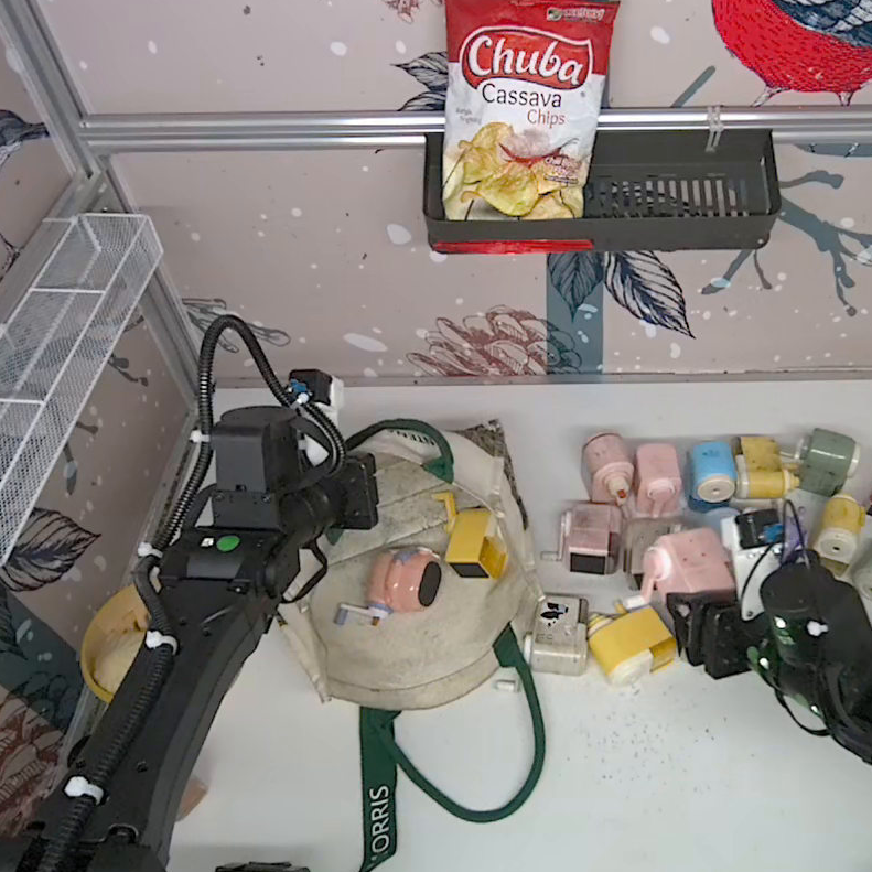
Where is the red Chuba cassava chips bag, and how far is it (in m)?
(519, 146), 0.878 m
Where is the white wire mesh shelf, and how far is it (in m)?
(46, 346), 0.841 m
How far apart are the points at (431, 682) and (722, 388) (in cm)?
64.8
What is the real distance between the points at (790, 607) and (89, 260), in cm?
85.9
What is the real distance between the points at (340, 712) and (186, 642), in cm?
40.2
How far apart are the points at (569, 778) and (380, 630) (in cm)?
28.4
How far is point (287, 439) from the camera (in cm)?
62.6
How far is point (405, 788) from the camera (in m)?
0.843
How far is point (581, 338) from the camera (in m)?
1.233
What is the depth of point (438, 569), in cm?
97.6
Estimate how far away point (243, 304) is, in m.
1.177
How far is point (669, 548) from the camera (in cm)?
78.2
